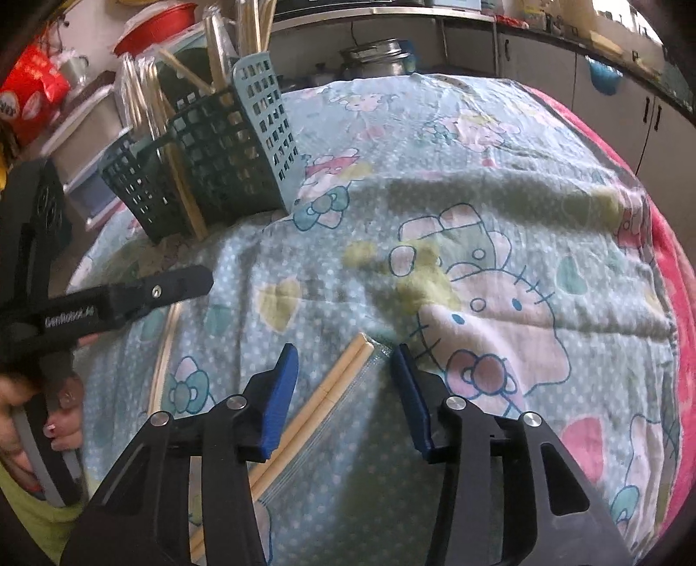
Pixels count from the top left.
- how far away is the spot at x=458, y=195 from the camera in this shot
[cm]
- around 15.8 cm
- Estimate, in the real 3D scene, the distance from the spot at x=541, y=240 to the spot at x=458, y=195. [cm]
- around 6.3 cm
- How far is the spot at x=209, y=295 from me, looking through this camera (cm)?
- around 16.2 cm
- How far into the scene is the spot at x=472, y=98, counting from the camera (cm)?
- around 28.9 cm
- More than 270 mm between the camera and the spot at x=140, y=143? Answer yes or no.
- no
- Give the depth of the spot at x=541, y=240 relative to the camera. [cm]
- around 13.3 cm
